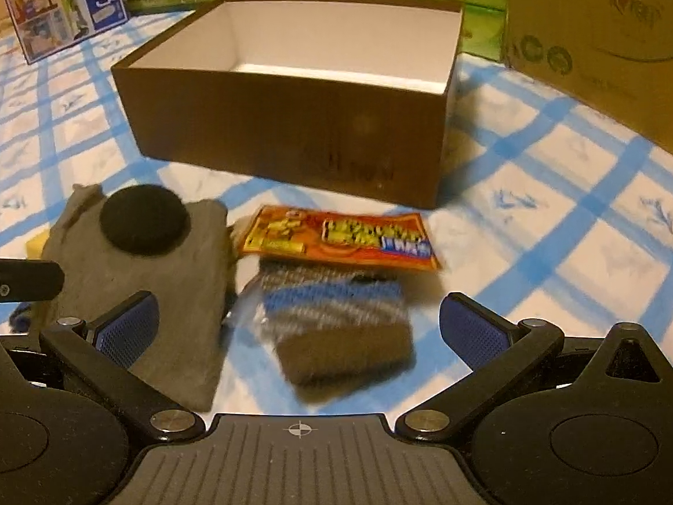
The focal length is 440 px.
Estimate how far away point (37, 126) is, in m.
0.60
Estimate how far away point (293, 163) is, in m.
0.41
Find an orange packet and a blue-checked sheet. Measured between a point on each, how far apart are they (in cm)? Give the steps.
Orange packet: pixel (279, 231), depth: about 31.6 cm
Blue-checked sheet: pixel (562, 218), depth: about 34.4 cm
Difference in the image plane: about 25.5 cm
Depth difference = 34.4 - 31.6 = 2.8 cm
Distance = sqrt(difference in the image plane^2 + depth difference^2) = sqrt(25.5^2 + 2.8^2) = 25.7 cm
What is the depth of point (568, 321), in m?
0.27
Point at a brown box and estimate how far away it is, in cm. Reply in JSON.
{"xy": [334, 93], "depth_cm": 33.6}
